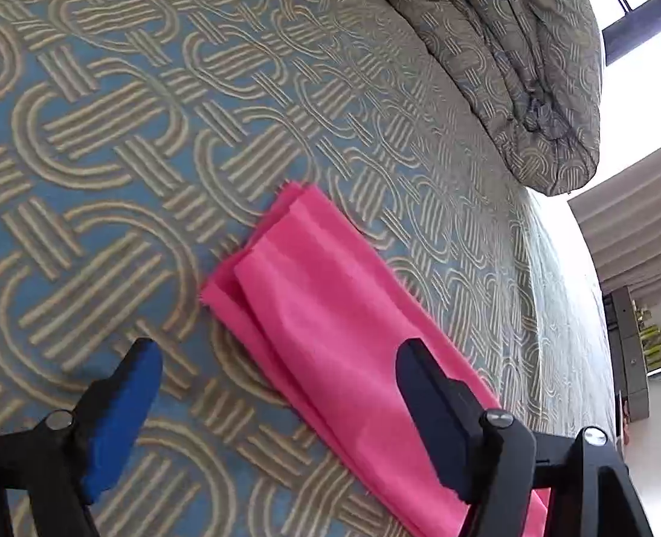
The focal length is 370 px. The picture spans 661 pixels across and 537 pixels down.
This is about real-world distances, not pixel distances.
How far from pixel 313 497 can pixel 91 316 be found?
0.368ft

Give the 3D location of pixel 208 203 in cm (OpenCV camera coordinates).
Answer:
(-5.2, -2.8, 15.1)

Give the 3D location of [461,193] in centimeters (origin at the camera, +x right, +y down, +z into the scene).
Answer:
(14.2, -7.7, 37.4)

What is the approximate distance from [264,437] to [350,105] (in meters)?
0.242

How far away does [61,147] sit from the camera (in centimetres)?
10.7

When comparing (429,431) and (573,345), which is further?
(573,345)

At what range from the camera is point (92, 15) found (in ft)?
0.417

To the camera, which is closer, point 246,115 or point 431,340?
point 246,115

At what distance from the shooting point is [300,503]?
13.0 cm

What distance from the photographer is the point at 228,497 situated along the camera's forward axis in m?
0.111

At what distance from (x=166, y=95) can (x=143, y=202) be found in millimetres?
62

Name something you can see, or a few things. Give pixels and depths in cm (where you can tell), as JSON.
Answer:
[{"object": "pants", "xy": [325, 314], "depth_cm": 16.7}, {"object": "window", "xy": [657, 6]}, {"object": "bunched duvet", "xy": [494, 18], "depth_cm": 50.8}]

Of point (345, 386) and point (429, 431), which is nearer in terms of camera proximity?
point (429, 431)

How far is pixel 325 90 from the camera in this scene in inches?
10.00

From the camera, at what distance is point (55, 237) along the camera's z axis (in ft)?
0.322

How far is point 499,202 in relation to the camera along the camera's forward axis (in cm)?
47.3

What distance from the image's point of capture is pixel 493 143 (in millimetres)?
602

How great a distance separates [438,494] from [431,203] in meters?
0.225
